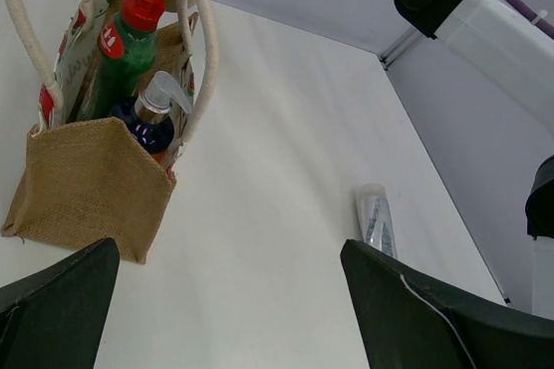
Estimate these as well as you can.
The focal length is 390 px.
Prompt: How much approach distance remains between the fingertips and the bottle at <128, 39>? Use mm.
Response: approximately 215 millimetres

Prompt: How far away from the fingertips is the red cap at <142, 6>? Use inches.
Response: approximately 9.2 inches

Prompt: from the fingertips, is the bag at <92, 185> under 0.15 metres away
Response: no

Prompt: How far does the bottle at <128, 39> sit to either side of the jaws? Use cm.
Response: 8.7 centimetres left

